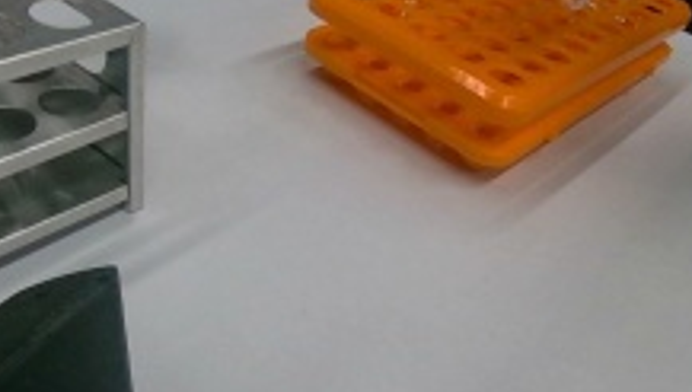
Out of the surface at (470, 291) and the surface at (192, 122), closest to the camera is the surface at (470, 291).
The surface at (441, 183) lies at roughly 316 mm from the camera.
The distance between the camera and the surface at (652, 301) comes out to 282 mm.
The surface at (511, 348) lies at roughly 245 mm from the camera.
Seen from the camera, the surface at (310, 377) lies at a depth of 218 mm.
